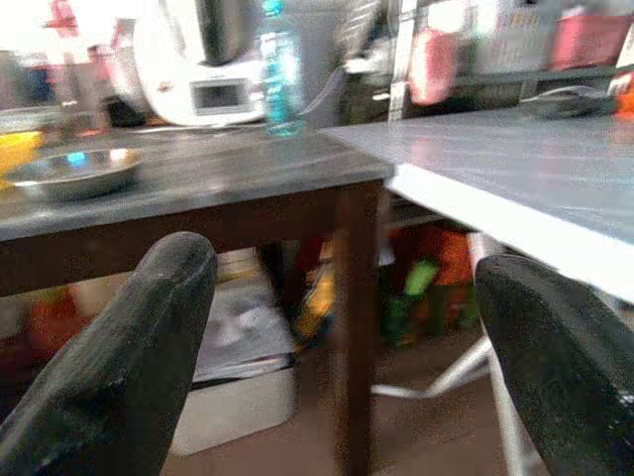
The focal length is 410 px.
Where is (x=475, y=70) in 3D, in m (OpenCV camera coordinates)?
(0.374, -0.394, 0.958)

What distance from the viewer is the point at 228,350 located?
892 mm

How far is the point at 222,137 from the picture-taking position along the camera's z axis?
0.775 metres

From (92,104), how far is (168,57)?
0.651 ft

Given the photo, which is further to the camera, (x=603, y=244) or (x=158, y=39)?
(x=158, y=39)

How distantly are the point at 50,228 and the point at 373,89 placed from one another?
78.8 cm

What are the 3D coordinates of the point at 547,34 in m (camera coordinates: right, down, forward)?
(0.556, -0.489, 0.971)

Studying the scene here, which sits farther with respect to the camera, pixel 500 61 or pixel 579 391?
pixel 500 61

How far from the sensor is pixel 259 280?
3.621 feet

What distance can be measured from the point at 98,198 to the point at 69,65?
531mm

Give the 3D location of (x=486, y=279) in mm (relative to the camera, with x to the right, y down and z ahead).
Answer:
(41, 11, 98)

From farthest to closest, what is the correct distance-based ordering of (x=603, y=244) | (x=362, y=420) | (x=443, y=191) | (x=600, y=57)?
(x=600, y=57), (x=362, y=420), (x=443, y=191), (x=603, y=244)

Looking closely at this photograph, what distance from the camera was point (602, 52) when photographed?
1.074 metres

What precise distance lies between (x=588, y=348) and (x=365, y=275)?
582 millimetres

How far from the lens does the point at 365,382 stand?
2.495ft

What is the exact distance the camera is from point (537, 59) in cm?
99.2

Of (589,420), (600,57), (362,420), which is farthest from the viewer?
(600,57)

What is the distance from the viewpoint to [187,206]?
473 millimetres

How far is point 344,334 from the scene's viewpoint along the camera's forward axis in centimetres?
69.0

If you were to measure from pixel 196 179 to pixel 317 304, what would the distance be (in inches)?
22.44

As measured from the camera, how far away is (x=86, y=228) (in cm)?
47.2

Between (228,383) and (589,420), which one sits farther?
(228,383)

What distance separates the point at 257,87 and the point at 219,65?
0.093 meters
